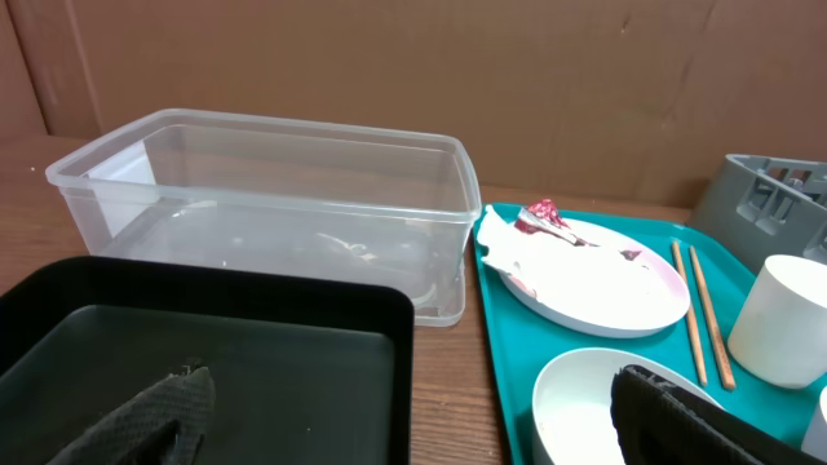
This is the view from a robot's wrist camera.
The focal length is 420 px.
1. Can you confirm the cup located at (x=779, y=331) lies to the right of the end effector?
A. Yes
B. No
A.
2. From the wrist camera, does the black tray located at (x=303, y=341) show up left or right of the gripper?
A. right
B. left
B.
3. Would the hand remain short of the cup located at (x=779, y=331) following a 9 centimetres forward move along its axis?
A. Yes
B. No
A.
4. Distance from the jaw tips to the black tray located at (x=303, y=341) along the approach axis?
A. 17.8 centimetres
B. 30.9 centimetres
A.
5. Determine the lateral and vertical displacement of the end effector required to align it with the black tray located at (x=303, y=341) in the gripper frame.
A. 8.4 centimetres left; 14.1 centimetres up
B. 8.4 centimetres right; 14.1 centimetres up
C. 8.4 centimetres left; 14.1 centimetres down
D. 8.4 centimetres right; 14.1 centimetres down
C.
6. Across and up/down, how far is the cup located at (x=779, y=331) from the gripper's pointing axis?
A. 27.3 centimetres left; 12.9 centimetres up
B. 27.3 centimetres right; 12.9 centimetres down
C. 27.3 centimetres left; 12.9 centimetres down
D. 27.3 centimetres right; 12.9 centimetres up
B.
